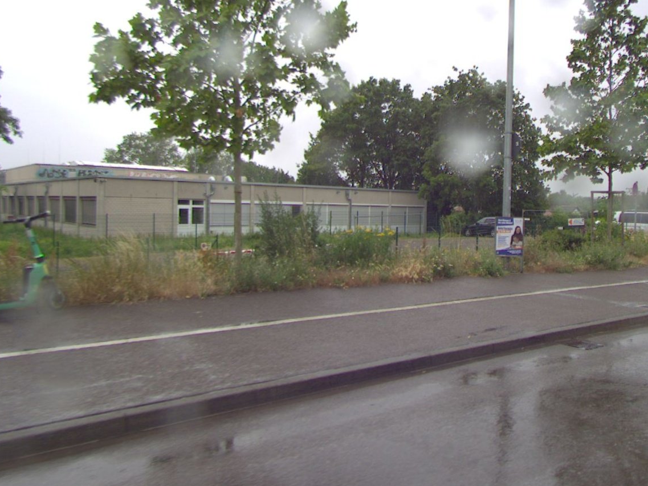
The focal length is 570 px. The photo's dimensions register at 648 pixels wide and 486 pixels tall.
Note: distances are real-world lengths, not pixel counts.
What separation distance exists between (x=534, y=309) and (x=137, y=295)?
582 centimetres

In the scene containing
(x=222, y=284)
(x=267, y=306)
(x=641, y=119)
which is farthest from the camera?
(x=641, y=119)

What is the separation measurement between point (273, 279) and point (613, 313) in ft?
17.5

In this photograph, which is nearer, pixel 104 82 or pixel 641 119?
pixel 104 82

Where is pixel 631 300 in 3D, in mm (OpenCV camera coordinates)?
(5188, 944, 9160)

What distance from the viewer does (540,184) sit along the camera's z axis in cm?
5112

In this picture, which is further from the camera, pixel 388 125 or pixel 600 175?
pixel 388 125

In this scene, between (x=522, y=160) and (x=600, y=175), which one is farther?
(x=522, y=160)

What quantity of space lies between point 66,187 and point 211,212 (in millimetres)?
11158

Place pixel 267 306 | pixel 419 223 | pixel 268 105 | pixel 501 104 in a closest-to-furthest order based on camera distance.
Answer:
pixel 267 306 < pixel 268 105 < pixel 501 104 < pixel 419 223

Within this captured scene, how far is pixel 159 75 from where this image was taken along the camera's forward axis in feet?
25.8

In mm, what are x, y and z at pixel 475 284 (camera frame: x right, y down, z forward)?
(2874, 751, 10525)

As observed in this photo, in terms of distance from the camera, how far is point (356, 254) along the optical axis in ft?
37.6

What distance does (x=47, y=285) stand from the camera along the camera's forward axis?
290 inches

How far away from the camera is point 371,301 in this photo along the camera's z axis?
847 cm

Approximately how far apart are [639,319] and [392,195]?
4463 centimetres

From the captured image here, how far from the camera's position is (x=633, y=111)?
48.7 feet

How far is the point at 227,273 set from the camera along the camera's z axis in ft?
30.8

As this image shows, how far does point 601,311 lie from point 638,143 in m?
9.35

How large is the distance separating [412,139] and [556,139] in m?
42.9

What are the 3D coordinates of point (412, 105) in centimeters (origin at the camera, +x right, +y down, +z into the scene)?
(967, -1428, 5996)

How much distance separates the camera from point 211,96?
917cm

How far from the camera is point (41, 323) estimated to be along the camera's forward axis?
6779 mm
